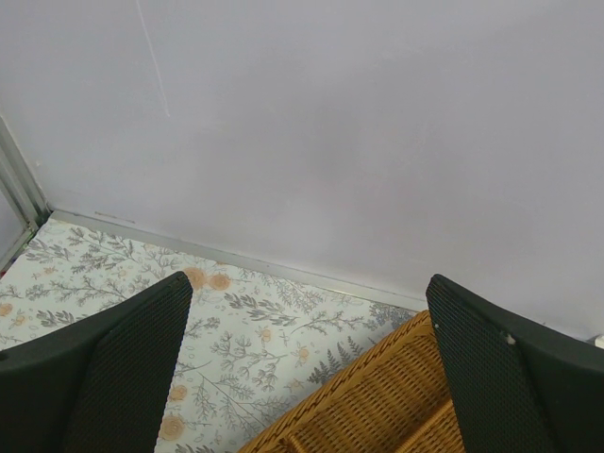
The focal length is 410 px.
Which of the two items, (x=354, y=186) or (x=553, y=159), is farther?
(x=354, y=186)

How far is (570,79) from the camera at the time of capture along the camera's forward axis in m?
0.345

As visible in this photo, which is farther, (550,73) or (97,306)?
(97,306)

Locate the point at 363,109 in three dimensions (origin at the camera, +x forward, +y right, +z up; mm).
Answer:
(406, 62, 117)

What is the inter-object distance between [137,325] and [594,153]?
45.3 centimetres

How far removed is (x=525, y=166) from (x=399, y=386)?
0.317 m

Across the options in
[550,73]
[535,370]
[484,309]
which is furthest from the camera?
[550,73]

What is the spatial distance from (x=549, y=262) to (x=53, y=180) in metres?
0.705

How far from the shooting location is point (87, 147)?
52.7cm

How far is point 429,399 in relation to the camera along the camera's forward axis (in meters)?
0.527

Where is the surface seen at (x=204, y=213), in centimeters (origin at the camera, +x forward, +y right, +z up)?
(58.4, -13.9, 1.8)

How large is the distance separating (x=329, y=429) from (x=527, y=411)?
0.461 metres

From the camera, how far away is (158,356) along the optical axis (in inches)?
4.66

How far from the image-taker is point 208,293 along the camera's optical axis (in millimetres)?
588

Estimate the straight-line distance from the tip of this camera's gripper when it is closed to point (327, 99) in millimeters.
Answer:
297

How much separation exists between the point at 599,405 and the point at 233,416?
49.4 centimetres

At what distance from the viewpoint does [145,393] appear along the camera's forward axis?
0.360ft

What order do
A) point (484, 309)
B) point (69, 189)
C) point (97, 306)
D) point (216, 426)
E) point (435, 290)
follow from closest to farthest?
point (484, 309) < point (435, 290) < point (216, 426) < point (97, 306) < point (69, 189)

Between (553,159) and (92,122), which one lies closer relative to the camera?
(553,159)

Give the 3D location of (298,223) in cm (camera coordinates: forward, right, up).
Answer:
(56.0, -0.4, 0.4)

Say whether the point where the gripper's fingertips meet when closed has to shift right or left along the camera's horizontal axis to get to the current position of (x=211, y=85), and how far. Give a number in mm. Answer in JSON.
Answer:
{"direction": "left", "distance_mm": 95}

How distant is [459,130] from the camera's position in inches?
15.88

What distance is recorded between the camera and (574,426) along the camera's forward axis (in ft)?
0.211

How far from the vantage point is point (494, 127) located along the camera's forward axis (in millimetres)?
394

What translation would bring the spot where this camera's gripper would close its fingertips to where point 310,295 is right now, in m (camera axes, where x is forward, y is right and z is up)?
(0.462, 0.009, -0.084)

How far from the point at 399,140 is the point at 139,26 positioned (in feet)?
0.907

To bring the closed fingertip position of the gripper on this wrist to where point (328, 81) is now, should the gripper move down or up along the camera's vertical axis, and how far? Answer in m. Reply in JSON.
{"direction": "up", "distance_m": 0.159}
